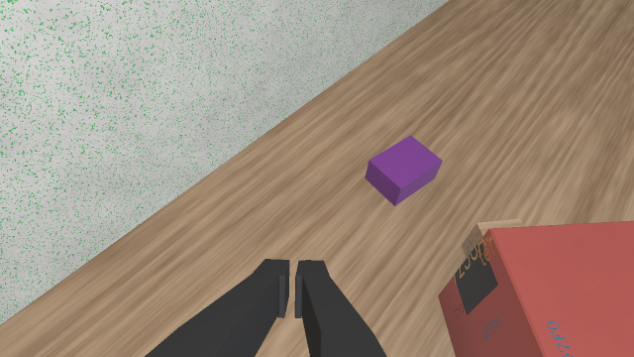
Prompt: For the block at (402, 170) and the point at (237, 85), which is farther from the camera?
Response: I'd go with the point at (237, 85).

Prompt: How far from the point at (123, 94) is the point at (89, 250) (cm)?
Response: The distance is about 22.8 centimetres.

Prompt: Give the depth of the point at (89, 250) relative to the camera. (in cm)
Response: About 51.2 centimetres from the camera.

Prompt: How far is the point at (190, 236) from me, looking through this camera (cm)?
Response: The depth is 25.2 centimetres.

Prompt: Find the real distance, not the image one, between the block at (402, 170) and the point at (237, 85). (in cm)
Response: That's roughly 37.0 centimetres.

